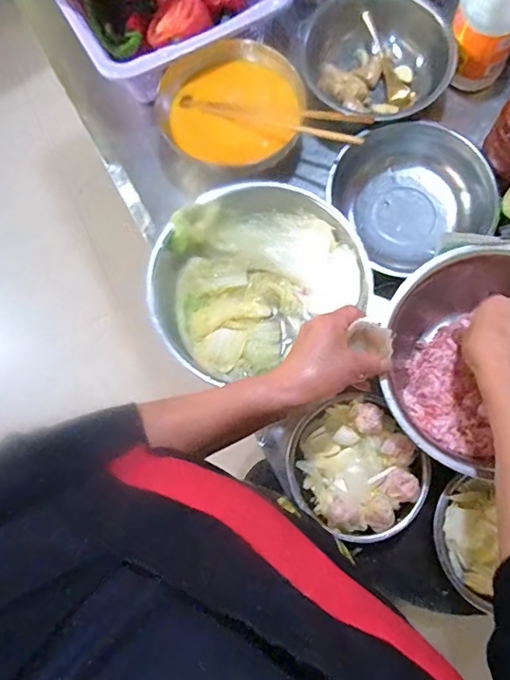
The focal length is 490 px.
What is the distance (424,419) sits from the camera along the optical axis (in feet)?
1.692

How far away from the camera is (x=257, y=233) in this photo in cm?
63.1

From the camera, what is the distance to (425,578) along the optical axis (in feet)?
1.686

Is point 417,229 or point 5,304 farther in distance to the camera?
point 5,304

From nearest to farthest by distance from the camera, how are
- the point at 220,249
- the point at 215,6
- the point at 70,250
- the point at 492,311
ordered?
the point at 492,311 < the point at 220,249 < the point at 215,6 < the point at 70,250

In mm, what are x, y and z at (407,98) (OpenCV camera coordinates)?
(217, -341, 684)

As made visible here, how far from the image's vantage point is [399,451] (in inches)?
20.14

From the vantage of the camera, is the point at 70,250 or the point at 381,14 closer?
the point at 381,14

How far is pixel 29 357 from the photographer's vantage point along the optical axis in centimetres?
174.2

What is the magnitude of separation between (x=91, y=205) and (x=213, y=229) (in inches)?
50.34

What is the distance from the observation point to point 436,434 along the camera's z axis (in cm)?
50.8

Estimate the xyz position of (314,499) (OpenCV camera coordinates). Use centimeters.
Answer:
(6.5, 17.2, 52.5)

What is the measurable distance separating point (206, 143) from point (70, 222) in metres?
1.253

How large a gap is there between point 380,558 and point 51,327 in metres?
1.501

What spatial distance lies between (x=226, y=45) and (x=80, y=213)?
1237mm

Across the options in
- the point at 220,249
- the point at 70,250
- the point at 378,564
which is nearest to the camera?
the point at 378,564

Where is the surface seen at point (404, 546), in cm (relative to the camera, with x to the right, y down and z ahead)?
(16.6, 22.7, 52.7)

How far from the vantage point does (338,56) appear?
27.84 inches

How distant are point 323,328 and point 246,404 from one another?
9.7 cm

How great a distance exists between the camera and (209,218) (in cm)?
61.8

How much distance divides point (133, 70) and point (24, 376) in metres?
1.342

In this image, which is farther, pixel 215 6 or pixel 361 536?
pixel 215 6

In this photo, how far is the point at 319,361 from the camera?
1.421ft
